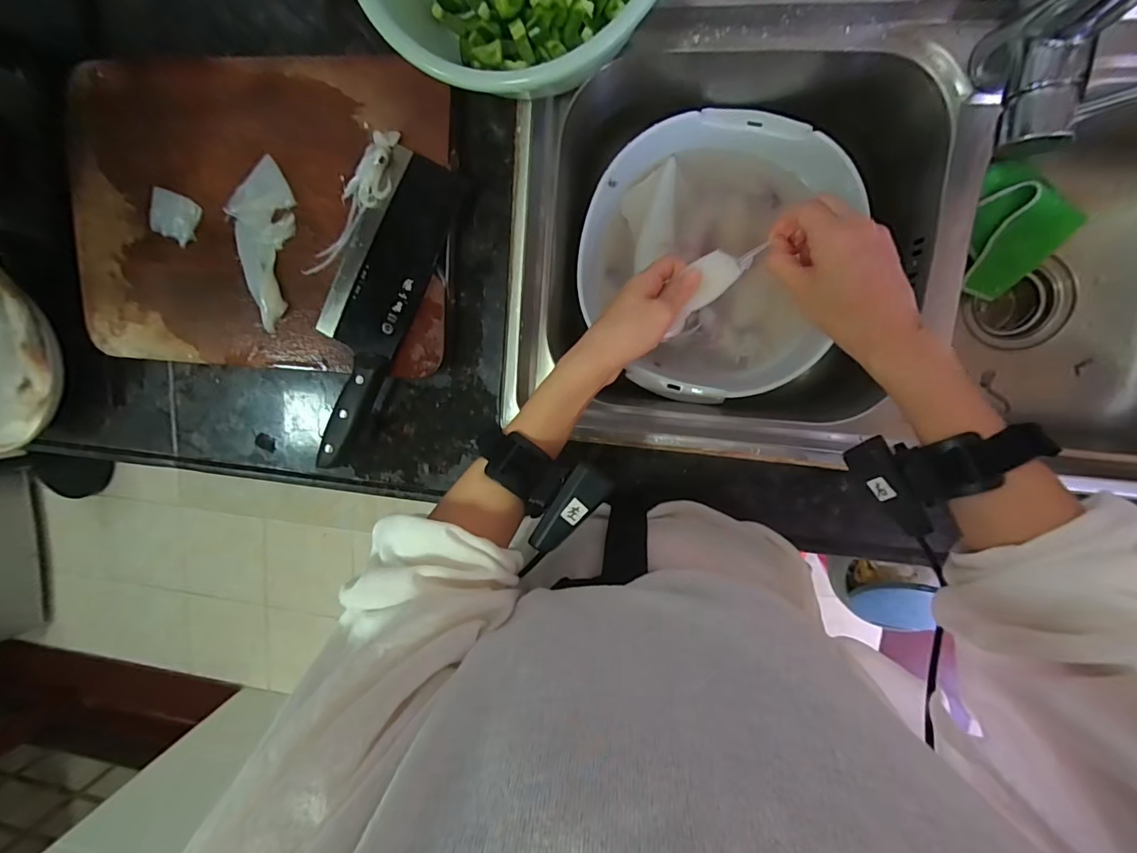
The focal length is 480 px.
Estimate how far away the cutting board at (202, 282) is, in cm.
45.6
